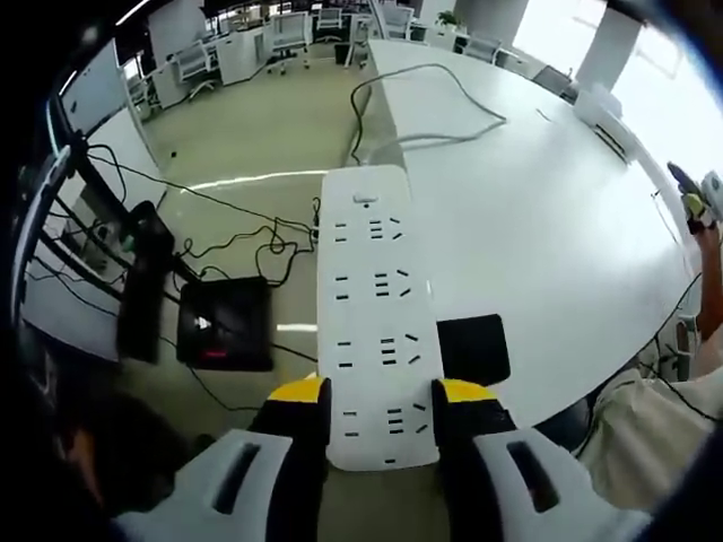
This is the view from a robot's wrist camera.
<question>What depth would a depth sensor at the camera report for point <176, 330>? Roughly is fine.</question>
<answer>roughly 73 centimeters</answer>
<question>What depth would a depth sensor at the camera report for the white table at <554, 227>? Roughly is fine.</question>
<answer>roughly 22 centimeters</answer>
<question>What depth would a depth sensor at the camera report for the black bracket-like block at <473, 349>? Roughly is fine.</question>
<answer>roughly 15 centimeters</answer>
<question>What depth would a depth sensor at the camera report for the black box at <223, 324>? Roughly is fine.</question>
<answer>roughly 76 centimeters</answer>
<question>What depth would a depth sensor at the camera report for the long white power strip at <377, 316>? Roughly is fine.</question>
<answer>roughly 14 centimeters</answer>
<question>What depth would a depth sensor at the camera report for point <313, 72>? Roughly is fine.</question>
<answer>roughly 206 centimeters</answer>
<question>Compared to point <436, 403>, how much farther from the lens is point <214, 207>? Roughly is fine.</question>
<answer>roughly 96 centimeters</answer>
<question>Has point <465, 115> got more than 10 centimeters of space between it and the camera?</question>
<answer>yes</answer>
